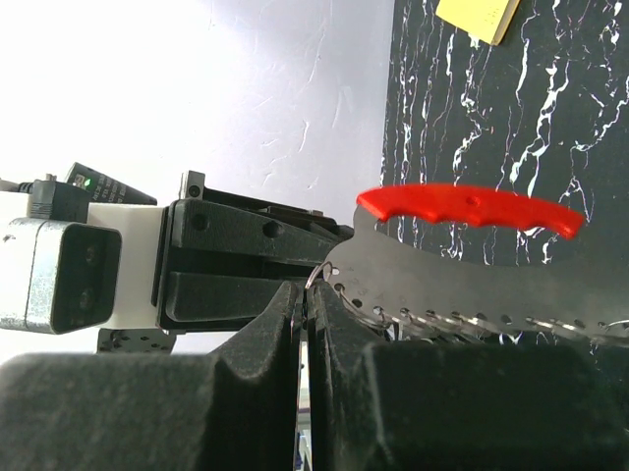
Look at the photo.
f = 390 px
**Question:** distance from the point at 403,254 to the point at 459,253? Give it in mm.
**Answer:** 333 mm

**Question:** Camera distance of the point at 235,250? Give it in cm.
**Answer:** 17.5 cm

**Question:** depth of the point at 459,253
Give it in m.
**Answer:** 0.471 m

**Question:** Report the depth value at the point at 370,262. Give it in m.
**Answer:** 0.166 m

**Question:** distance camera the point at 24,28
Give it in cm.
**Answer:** 60.6 cm

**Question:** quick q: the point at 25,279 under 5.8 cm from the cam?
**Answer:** no

